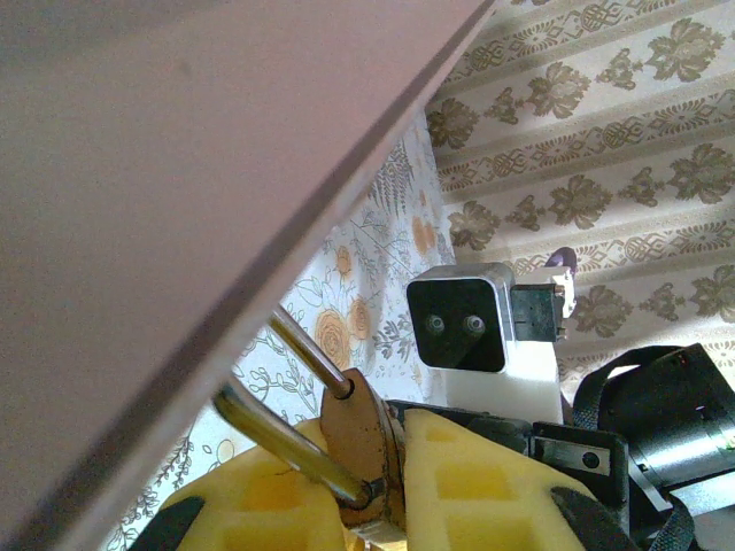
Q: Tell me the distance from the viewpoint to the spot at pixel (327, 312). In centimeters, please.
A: It's roughly 25.4 cm from the lens.
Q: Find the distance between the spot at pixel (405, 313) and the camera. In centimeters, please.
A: 37.0 cm, roughly.
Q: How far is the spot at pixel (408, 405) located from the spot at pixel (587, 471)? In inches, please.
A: Looks like 3.0 in.
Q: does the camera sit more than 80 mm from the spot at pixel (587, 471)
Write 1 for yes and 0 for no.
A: 1
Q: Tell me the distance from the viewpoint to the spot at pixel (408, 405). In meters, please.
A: I'd estimate 0.208 m.
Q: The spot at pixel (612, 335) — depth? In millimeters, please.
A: About 562 mm.
